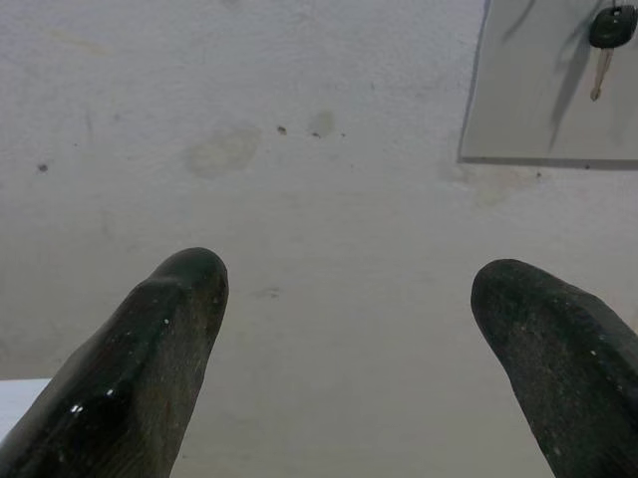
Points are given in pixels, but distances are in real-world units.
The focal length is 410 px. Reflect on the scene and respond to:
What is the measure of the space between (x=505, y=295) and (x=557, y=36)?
398 millimetres

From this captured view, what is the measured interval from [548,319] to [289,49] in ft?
1.197

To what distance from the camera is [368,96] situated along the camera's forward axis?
0.399 metres

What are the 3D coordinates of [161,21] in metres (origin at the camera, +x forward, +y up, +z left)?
(0.364, 0.193, 0.146)

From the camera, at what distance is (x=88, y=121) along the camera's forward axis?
1.308ft

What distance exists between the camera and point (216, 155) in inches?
16.40

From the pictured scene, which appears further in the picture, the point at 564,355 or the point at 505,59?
the point at 505,59

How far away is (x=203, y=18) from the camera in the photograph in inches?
14.34

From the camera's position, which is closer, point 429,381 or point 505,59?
point 505,59

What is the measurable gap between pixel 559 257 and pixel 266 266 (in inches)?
13.76

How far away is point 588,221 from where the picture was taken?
469 mm

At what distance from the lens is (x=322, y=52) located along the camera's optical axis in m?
0.380

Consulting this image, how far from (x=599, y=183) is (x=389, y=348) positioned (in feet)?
1.020

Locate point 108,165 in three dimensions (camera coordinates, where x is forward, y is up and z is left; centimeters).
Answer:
(41.7, 7.2, 22.3)

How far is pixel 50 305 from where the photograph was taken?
485 millimetres

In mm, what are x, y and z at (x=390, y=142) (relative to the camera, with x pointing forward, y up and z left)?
(419, 95, -68)

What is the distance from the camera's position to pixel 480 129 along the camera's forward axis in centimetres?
41.6

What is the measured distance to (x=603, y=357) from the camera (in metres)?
0.062

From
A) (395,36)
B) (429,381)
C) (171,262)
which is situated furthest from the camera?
(429,381)

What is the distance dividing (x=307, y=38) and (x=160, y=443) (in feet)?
1.233

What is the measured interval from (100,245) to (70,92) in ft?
0.535

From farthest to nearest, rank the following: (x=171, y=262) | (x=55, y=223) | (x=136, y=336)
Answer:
1. (x=55, y=223)
2. (x=171, y=262)
3. (x=136, y=336)

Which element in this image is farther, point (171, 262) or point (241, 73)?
point (241, 73)
